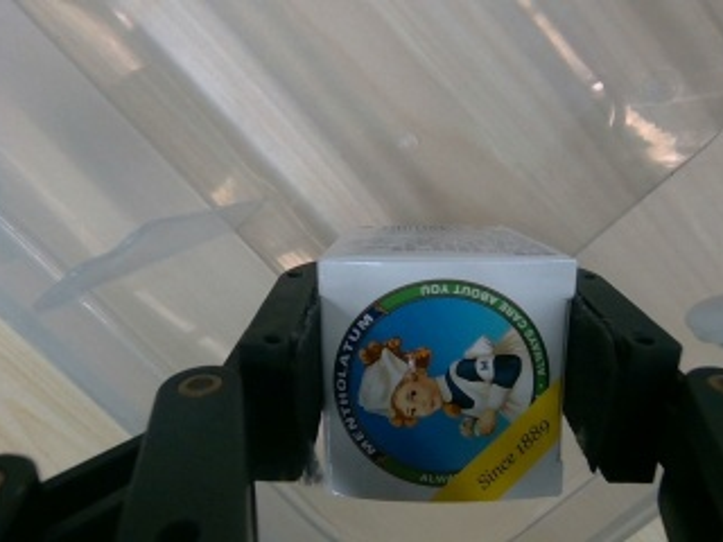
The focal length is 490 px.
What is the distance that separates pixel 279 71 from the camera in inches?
6.77

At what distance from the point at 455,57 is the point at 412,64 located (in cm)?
1.5

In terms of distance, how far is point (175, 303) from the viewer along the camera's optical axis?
7.54 inches

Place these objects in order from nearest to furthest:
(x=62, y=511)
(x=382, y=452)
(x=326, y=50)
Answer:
(x=62, y=511) → (x=382, y=452) → (x=326, y=50)

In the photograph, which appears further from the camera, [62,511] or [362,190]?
[362,190]

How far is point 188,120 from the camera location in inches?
6.97

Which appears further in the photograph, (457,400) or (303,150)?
(303,150)

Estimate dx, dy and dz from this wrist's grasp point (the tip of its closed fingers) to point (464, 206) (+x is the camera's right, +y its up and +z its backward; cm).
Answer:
(2.1, 3.0, -6.7)

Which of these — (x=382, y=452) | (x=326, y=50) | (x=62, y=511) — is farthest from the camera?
(x=326, y=50)

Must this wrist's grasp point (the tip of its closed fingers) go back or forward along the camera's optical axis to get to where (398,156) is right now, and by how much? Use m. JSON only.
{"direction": "forward", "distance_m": 0.065}

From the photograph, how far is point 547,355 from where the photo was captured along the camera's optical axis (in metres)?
0.080

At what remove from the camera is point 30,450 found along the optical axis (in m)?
0.207

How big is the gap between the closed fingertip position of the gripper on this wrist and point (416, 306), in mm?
33

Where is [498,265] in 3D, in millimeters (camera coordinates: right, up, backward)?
(22, 1, -78)

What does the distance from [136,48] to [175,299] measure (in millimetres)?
89

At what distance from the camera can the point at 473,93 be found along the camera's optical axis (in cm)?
17.1

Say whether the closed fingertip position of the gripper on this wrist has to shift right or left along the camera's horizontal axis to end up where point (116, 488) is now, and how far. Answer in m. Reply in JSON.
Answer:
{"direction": "left", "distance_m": 0.049}

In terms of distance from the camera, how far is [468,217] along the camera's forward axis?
0.588ft

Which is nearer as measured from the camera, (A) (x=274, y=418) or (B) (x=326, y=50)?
(A) (x=274, y=418)

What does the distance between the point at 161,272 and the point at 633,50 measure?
0.619 ft

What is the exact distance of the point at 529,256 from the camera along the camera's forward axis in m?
0.081

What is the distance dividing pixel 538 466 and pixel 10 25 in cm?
21.0

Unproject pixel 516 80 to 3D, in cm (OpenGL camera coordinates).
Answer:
(5.5, 6.7, -16.9)

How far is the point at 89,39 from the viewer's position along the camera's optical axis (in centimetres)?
17.3

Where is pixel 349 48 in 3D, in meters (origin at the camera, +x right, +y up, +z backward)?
(-0.004, 0.077, -0.169)

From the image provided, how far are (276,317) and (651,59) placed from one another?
0.545 feet
